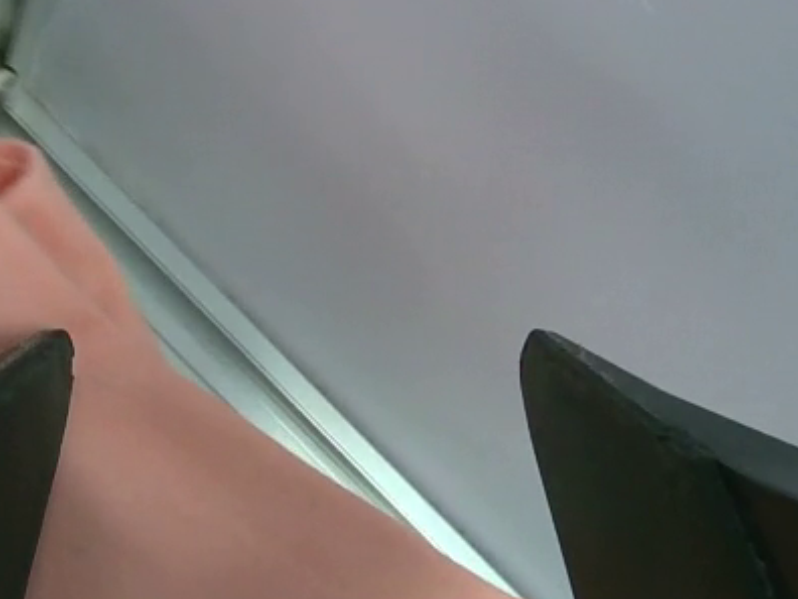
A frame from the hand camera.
Horizontally, the metal rail near (254,364) is offset from the gripper to the left.
Ignoring sideways offset, the metal rail near (254,364) is ahead of the fingertips along the approach axis by 4.7 centimeters.
